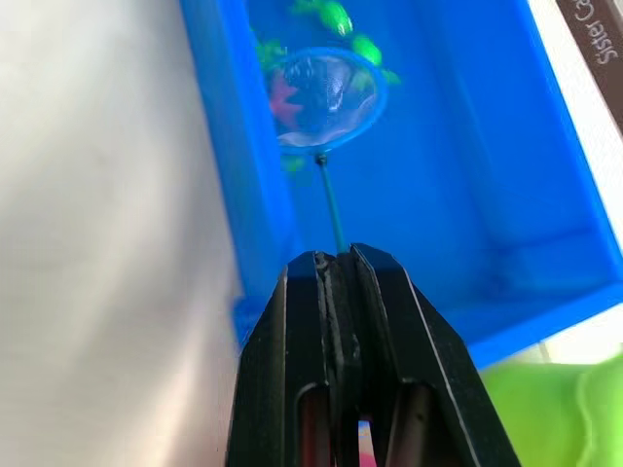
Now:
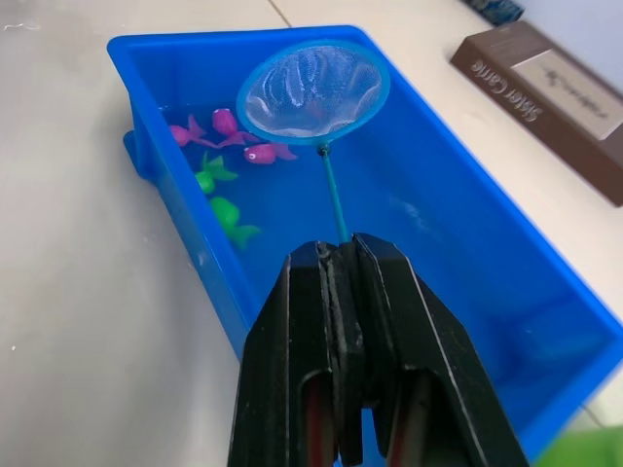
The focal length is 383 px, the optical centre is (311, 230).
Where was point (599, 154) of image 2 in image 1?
out of view
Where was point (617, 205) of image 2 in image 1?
out of view
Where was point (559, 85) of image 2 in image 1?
out of view
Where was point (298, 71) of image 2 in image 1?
out of view
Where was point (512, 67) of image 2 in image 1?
out of view
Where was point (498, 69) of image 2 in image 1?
out of view
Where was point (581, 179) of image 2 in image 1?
out of view
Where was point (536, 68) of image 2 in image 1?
out of view
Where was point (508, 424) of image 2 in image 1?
on the gripper
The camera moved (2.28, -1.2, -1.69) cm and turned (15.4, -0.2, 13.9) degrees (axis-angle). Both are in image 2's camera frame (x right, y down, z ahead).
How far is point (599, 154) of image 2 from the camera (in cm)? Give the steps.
In image 1: out of view, so can't triangulate
Estimated depth: about 43.4 cm
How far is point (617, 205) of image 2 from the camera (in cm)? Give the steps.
In image 1: out of view, so can't triangulate
Estimated depth: about 44.1 cm
